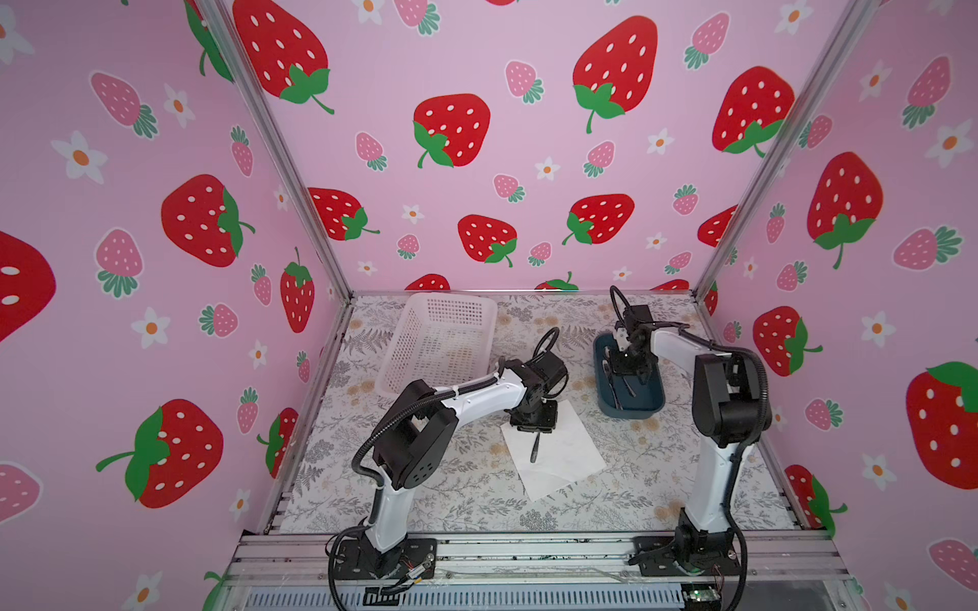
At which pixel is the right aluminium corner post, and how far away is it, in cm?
(751, 221), 103.9 cm
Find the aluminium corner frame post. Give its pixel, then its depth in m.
(311, 197), 1.008 m
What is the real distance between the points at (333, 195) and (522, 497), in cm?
92.1
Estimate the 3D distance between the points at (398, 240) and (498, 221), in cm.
31.5
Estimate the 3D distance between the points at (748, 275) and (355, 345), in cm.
114.8
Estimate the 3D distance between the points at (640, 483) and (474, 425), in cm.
41.3
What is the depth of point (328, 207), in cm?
103.9
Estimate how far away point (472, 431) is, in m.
0.94
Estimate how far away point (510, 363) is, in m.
0.69
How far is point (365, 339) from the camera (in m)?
1.12
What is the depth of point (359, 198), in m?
1.02
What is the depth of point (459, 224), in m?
1.09
